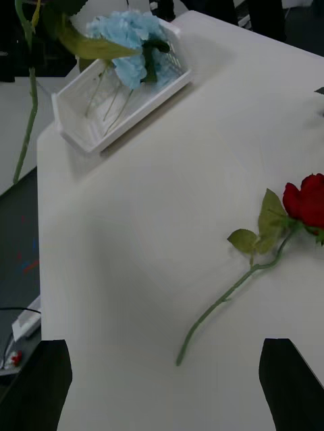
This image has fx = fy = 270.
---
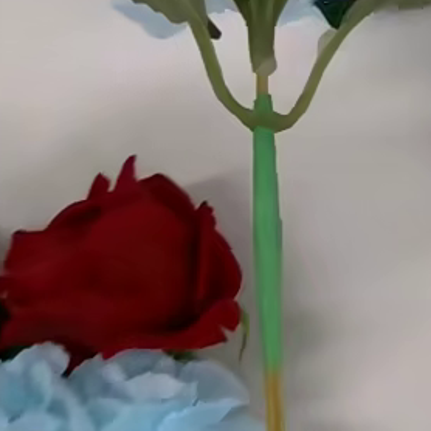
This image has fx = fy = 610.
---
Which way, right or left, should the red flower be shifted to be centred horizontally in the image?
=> right
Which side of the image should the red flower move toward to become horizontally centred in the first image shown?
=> left
